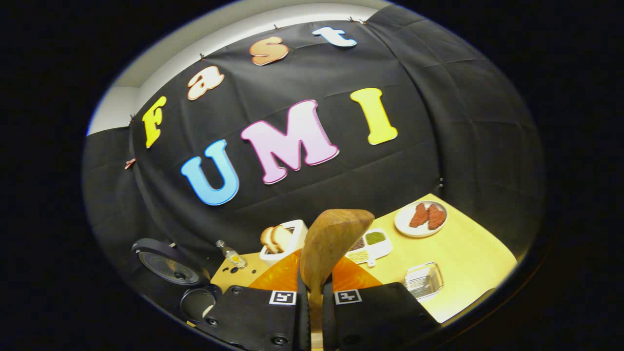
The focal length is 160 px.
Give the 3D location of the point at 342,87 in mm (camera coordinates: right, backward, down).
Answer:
(151, -640, -526)

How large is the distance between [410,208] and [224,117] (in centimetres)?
100.7

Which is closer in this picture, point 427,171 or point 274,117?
point 274,117

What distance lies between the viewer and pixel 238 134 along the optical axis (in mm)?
672

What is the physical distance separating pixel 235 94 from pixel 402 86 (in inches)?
36.65

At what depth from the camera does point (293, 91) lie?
2.093ft

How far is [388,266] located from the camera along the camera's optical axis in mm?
372

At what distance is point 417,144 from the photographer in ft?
2.36

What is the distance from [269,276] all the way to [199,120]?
3.013 ft

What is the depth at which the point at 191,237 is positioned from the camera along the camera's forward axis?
72.4 centimetres

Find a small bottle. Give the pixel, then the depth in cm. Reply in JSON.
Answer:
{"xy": [229, 253], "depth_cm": 57.4}

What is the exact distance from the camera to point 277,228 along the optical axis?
495mm

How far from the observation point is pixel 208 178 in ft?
2.30

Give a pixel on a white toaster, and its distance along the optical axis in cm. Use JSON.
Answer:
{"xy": [292, 239], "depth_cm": 48.4}

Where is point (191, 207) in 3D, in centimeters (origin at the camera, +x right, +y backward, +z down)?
(-71.7, -70.2, 18.4)

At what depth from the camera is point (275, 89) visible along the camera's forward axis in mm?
631

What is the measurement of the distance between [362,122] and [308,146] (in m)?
0.30

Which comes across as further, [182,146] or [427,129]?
[427,129]
